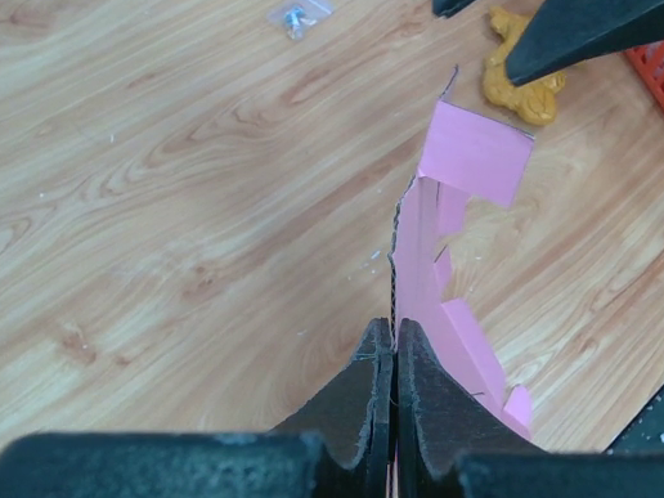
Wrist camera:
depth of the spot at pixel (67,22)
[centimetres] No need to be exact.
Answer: approx. 49 cm
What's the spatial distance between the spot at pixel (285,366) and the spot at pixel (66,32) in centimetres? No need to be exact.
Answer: approx. 33 cm
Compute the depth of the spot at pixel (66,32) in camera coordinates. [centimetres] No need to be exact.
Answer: approx. 48 cm
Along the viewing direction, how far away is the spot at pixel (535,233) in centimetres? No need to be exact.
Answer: approx. 43 cm
